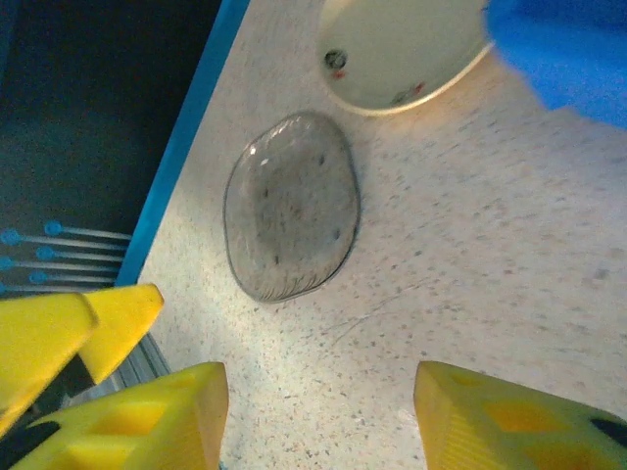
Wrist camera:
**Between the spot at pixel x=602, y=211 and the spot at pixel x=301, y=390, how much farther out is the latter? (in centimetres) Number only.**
10.9

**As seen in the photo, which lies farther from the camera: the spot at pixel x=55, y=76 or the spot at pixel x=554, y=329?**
spot at pixel x=55, y=76

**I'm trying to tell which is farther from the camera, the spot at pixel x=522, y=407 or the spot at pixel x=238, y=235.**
spot at pixel x=238, y=235

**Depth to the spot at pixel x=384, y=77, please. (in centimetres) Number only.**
27.0

